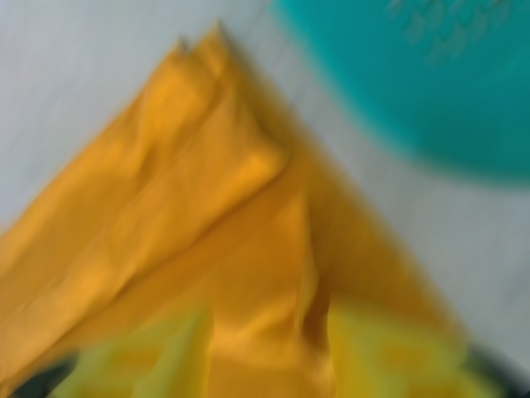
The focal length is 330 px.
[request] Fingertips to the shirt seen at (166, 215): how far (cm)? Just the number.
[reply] 10.4
